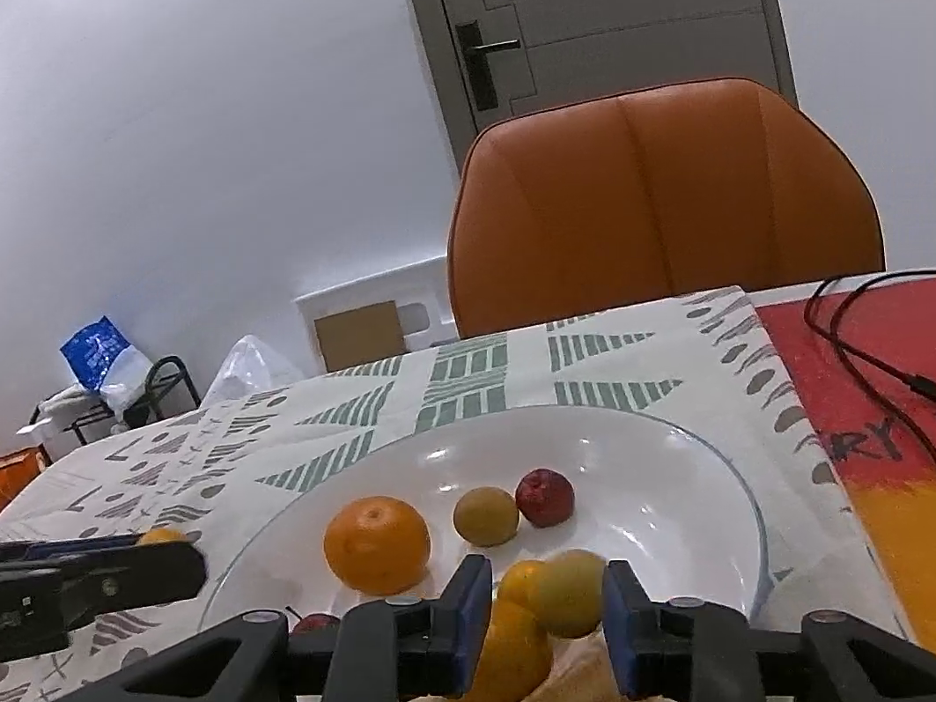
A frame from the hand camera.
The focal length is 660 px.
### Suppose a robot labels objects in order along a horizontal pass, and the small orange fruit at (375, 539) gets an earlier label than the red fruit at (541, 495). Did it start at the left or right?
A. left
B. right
A

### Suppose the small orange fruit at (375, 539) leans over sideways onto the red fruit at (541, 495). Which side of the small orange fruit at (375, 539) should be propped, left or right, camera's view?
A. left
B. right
B

